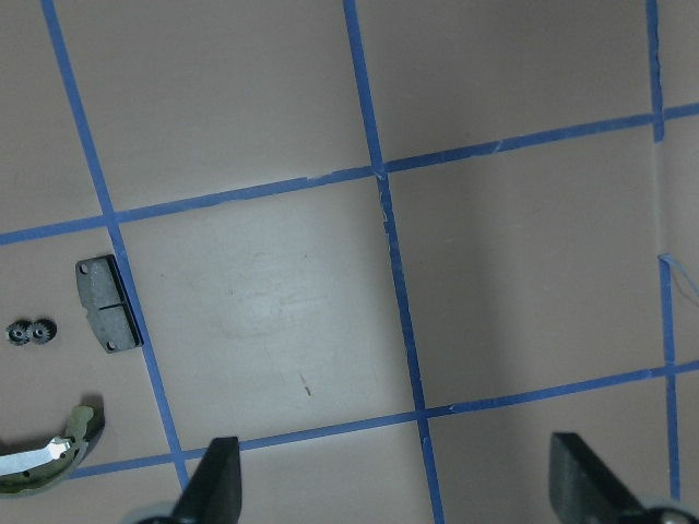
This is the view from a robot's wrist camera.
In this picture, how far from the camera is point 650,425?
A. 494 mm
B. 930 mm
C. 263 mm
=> A
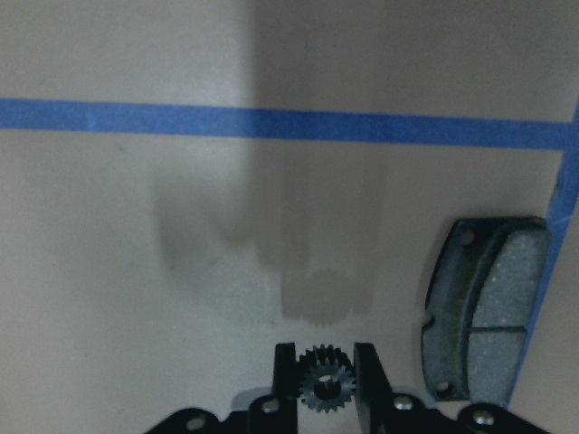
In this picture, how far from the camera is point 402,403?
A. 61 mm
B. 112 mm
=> B
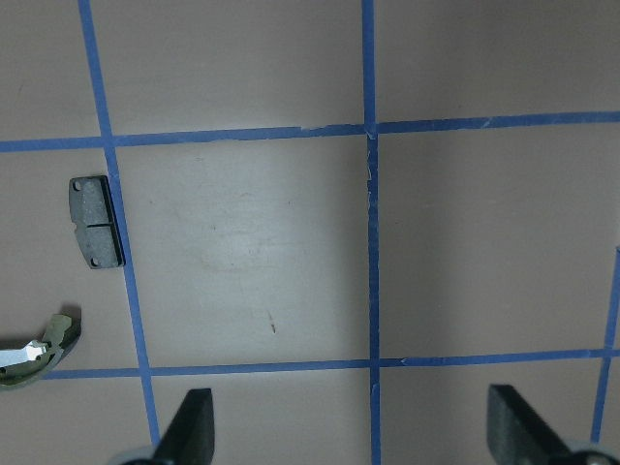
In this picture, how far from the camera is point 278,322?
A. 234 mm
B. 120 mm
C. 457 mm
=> C
